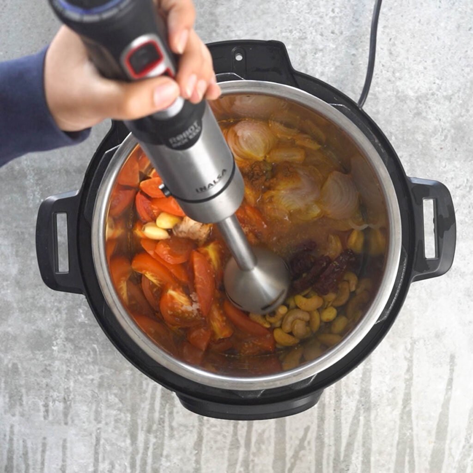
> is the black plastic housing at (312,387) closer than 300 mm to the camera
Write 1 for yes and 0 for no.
0
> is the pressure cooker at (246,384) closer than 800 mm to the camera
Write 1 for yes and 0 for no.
1
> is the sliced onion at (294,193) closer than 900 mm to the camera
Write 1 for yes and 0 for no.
1
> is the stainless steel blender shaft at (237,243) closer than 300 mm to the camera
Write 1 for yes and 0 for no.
0
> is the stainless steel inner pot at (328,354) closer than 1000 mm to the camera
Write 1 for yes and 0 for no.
1
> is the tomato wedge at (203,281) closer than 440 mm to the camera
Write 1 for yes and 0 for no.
0
